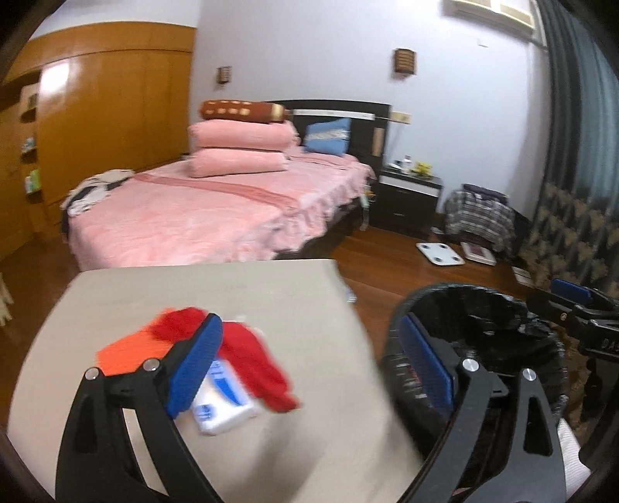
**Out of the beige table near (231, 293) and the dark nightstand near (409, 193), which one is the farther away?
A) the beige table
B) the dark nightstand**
B) the dark nightstand

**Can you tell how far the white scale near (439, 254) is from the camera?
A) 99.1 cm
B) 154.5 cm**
B) 154.5 cm

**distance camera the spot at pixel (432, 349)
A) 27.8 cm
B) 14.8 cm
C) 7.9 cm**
C) 7.9 cm

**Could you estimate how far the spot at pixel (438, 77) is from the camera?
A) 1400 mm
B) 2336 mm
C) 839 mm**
A) 1400 mm

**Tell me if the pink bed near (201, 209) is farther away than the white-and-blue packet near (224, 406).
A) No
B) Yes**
B) Yes

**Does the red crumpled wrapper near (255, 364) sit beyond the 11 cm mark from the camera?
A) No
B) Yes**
B) Yes

